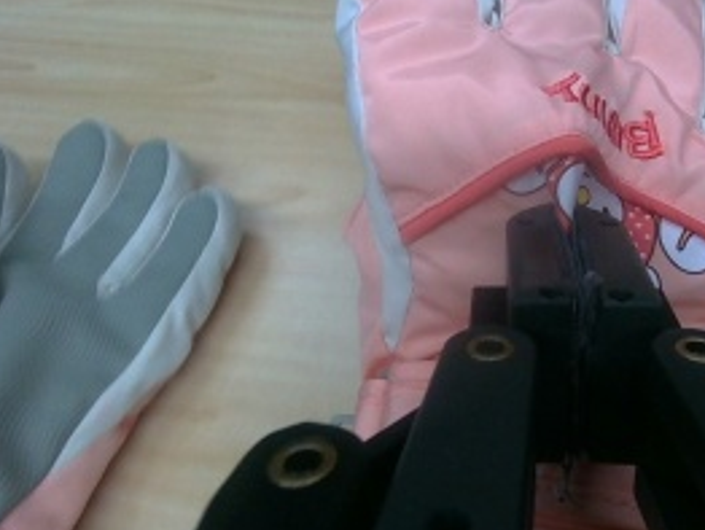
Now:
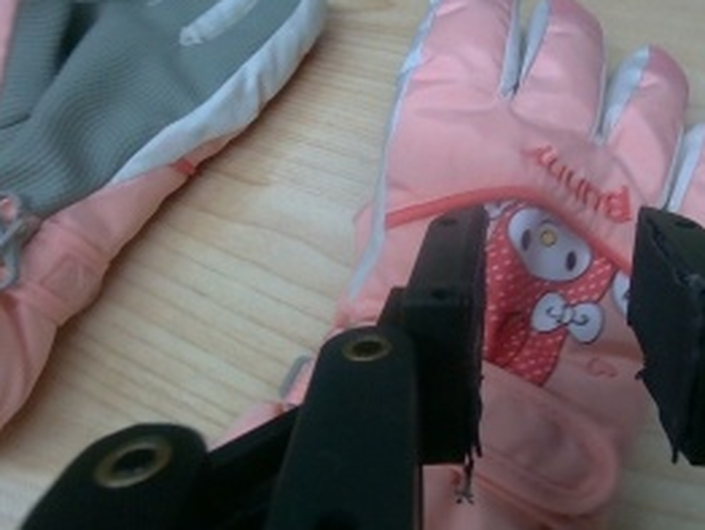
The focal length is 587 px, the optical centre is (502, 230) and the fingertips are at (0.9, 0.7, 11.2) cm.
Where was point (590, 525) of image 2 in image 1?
out of view
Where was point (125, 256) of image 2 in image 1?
out of view
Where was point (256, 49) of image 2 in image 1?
[180, 285]
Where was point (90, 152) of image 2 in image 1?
[24, 447]
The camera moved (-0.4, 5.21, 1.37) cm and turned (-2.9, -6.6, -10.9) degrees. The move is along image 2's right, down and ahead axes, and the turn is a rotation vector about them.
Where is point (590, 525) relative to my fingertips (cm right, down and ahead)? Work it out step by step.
Same point in image 1: out of view, so can't triangulate
Depth by eye ~ 13.8 cm
Right of the camera = (x - centre x) * depth / focal length = (590 - 502) * 13.8 / 587 = 2.1 cm
Down from the camera = (y - centre y) * depth / focal length = (525 - 230) * 13.8 / 587 = 6.9 cm
Offset = (right, down, depth) - fingertips = (2.1, 6.9, 13.8) - (0.9, 0.7, 11.2) = (1.2, 6.2, 2.6) cm
Between the fingers? no
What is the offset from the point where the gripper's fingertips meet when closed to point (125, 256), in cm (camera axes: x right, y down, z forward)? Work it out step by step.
Same point in image 1: out of view, so can't triangulate
Depth by eye ~ 19.3 cm
Right of the camera = (x - centre x) * depth / focal length = (125 - 502) * 19.3 / 587 = -12.4 cm
Down from the camera = (y - centre y) * depth / focal length = (256 - 230) * 19.3 / 587 = 0.9 cm
Offset = (right, down, depth) - fingertips = (-12.4, 0.9, 19.3) - (0.9, 0.7, 11.2) = (-13.3, 0.2, 8.1) cm
Between the fingers? no
